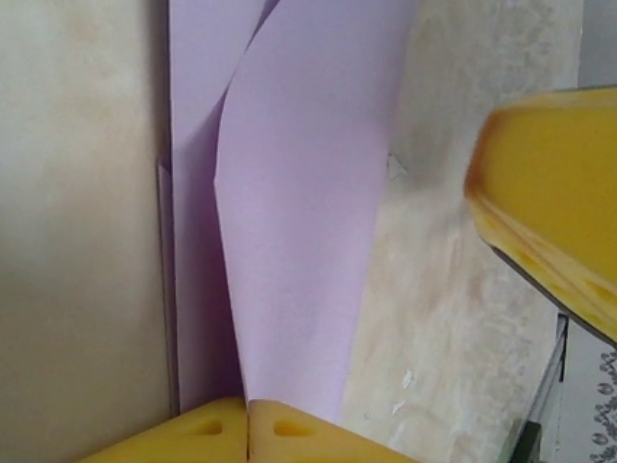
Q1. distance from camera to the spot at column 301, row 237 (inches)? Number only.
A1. 4.3

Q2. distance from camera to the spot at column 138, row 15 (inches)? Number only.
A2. 3.0

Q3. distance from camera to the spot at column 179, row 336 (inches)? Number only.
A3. 3.5

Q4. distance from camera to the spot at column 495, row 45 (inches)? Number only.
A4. 10.0

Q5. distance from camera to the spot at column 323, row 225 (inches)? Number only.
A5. 4.5

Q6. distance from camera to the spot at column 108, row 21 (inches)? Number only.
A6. 2.8

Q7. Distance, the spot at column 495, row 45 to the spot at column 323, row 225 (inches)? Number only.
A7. 7.0

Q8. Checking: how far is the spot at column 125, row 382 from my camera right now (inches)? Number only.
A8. 3.2

